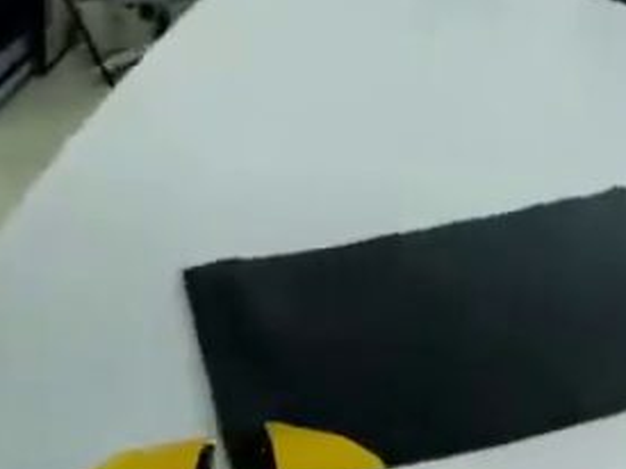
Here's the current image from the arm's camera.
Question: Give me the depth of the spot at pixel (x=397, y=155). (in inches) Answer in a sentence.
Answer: The estimated depth of the spot at pixel (x=397, y=155) from the camera is 10.3 inches.

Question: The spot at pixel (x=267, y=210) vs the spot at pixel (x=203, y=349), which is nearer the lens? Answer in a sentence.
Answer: In the comparison between the spot at pixel (x=267, y=210) and the spot at pixel (x=203, y=349), the closer to the camera is the spot at pixel (x=203, y=349).

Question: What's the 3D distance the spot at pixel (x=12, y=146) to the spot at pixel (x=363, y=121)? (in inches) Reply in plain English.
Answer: Straight-line distance, the spot at pixel (x=12, y=146) to the spot at pixel (x=363, y=121): 67.2 inches.

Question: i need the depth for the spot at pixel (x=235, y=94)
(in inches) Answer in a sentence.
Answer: By my estimate, the spot at pixel (x=235, y=94) is 11.8 inches from the camera.

